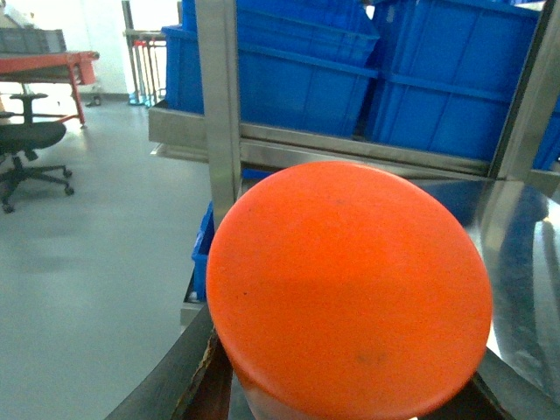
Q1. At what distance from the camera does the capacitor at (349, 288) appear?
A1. The distance between the lens and the capacitor at (349, 288) is 6.2 centimeters.

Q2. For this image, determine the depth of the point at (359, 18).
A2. The depth of the point at (359, 18) is 77.1 centimeters.

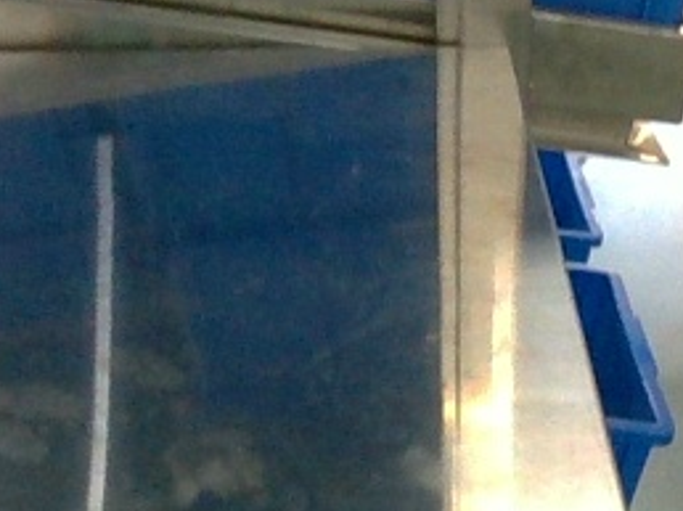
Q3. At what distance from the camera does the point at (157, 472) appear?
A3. The distance between the lens and the point at (157, 472) is 32.6 centimeters.

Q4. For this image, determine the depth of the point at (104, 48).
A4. The depth of the point at (104, 48) is 78.0 centimeters.

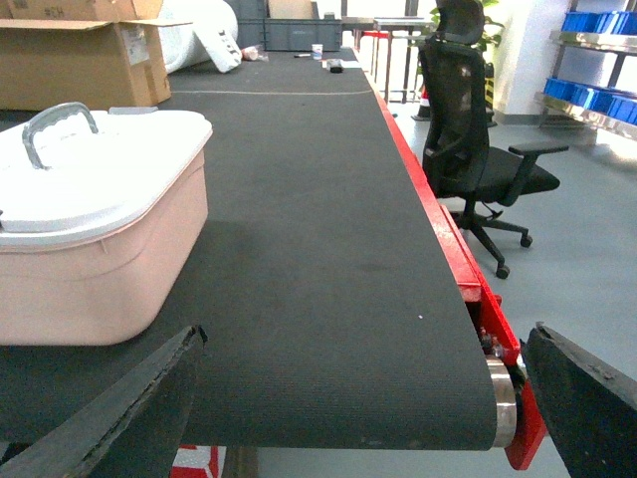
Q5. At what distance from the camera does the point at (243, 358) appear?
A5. The distance between the lens and the point at (243, 358) is 38.6 centimeters.

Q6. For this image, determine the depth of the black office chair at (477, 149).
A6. The depth of the black office chair at (477, 149) is 164.8 centimeters.

